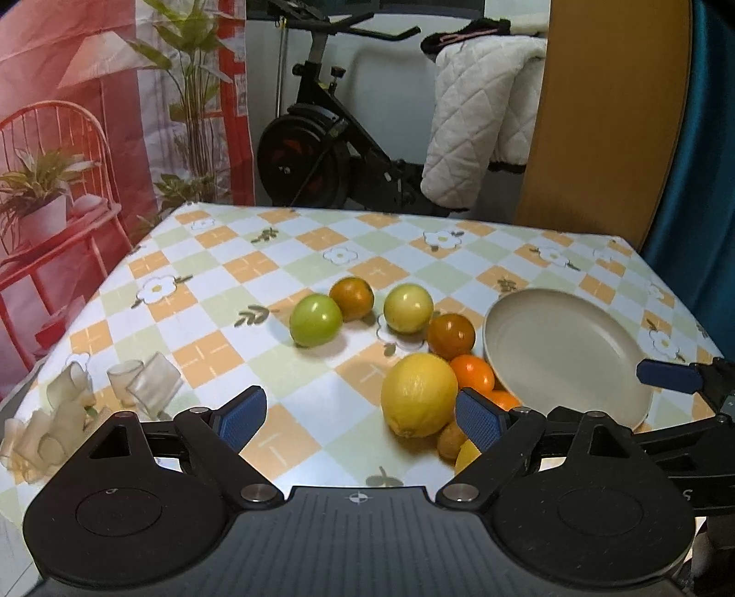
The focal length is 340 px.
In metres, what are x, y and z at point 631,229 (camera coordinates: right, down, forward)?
(0.592, -0.179, 0.565)

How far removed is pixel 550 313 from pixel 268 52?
5.273 feet

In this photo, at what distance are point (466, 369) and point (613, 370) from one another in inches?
7.25

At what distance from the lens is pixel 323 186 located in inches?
50.93

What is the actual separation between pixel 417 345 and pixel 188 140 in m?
0.918

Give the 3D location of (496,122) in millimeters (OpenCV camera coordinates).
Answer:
(334, -465, 712)

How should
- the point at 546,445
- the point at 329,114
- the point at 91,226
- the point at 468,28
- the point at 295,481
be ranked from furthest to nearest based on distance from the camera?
1. the point at 329,114
2. the point at 468,28
3. the point at 91,226
4. the point at 295,481
5. the point at 546,445

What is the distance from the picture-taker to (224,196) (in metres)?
1.041

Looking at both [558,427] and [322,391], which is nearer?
[558,427]

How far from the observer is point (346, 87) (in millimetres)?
1285

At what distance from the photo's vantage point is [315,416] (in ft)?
0.850

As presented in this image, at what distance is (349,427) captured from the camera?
253 mm

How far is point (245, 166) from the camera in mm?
1062

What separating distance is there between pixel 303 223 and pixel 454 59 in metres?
0.675

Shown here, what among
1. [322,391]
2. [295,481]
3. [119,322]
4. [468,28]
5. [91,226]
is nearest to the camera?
[295,481]

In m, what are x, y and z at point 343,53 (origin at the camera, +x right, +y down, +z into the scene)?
(-0.074, -1.114, 1.186)

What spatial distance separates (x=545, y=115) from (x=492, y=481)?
731mm

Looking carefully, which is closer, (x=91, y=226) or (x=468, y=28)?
(x=91, y=226)

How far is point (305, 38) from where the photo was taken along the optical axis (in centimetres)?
119.7

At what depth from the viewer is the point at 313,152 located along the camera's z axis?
120.0 cm

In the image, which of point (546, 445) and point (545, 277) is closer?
point (546, 445)

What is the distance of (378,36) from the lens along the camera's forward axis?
100.9cm

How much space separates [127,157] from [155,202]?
17.1 cm
